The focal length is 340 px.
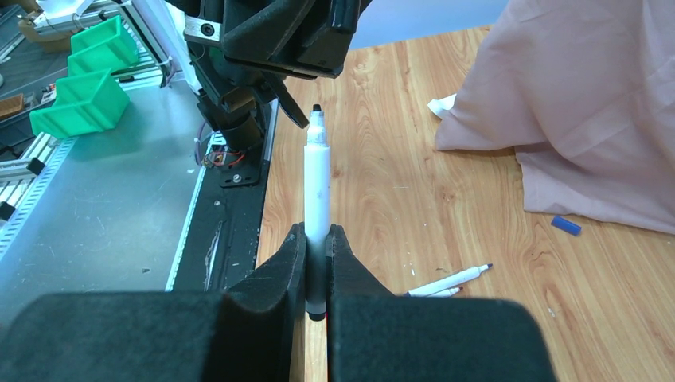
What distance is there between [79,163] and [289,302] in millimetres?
808

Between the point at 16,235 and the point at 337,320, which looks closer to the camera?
the point at 337,320

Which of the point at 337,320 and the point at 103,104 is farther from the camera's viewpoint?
the point at 103,104

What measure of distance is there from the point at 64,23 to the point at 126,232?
0.993 m

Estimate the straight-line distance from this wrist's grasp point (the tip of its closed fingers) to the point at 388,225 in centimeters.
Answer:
33.4

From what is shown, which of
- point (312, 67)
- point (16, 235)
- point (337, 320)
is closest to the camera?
point (337, 320)

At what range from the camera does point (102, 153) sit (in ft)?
2.285

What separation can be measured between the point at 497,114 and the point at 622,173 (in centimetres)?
15.8

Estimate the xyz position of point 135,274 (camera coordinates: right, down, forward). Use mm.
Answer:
(-293, 126, 501)

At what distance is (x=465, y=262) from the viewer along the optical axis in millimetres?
418

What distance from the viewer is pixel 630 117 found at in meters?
0.352

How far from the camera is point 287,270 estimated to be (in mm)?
92

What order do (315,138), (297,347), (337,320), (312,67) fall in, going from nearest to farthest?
(337,320), (297,347), (315,138), (312,67)

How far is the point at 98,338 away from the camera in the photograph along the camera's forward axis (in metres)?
0.031

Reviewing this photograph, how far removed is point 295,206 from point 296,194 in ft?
0.074

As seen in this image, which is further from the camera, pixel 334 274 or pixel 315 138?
pixel 315 138

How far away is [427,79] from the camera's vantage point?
636 millimetres

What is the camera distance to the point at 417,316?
32 mm

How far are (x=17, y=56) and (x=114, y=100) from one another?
3.499m

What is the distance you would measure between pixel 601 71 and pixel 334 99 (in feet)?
1.377

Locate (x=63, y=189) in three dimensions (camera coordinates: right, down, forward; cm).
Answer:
(-52.4, 0.2, 65.4)

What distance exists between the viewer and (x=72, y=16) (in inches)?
43.50

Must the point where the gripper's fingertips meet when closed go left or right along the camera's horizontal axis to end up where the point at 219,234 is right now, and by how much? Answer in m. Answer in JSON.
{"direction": "left", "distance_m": 0.167}

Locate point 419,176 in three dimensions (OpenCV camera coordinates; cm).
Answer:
(12.7, -1.9, 51.0)

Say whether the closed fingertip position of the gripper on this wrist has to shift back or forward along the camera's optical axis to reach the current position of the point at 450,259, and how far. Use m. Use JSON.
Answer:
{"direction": "forward", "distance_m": 0.275}

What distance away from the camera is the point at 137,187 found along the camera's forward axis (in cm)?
61.5

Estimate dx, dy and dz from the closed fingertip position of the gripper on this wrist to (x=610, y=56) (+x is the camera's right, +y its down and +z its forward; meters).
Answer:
(0.265, -0.143, 0.168)
